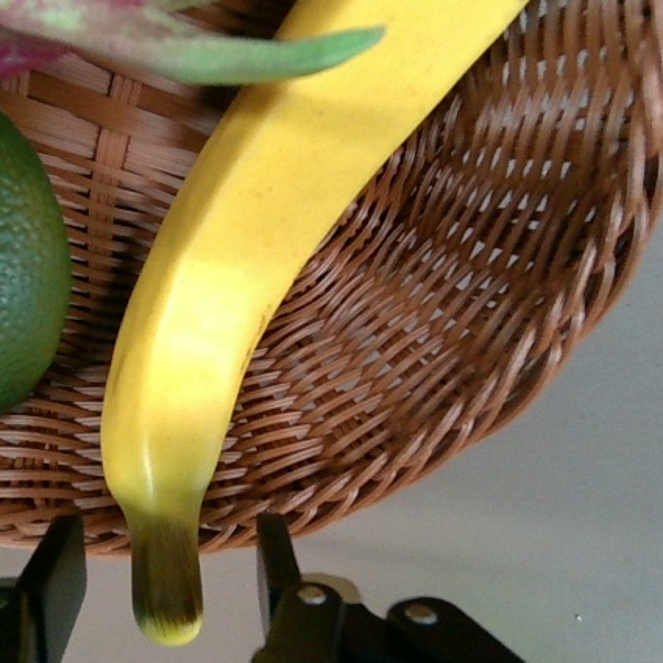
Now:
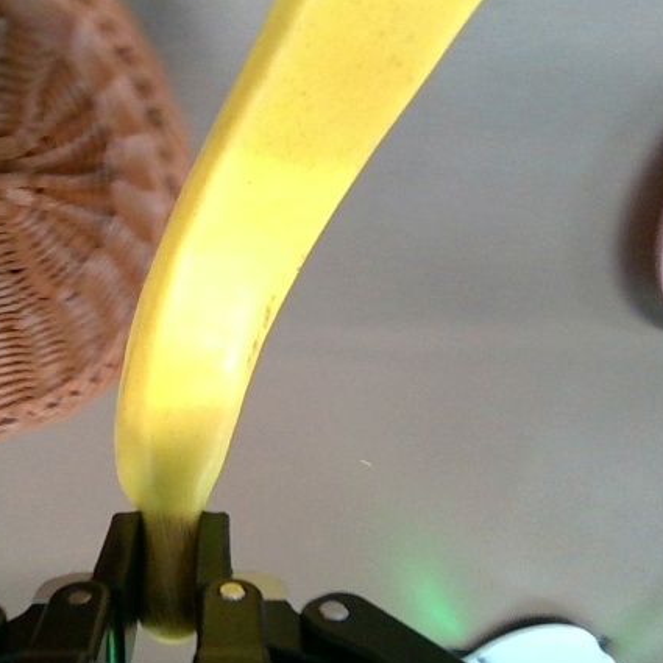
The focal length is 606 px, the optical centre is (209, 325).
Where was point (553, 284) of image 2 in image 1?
out of view
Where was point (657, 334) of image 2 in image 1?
out of view
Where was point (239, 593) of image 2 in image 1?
on the gripper
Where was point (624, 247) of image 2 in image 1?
out of view
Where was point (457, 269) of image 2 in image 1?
out of view
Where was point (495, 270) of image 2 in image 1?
out of view
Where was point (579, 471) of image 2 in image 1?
out of view
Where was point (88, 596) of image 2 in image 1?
on the gripper
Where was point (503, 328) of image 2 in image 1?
out of view
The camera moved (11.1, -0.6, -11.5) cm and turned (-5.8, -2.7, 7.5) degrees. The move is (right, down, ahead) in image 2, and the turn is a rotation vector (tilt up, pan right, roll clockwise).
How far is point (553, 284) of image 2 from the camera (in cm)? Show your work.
Same point in image 1: out of view, so can't triangulate
Estimated depth ≈ 37.2 cm
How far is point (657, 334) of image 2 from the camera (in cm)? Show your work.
Same point in image 1: out of view, so can't triangulate
Estimated depth ≈ 40.2 cm
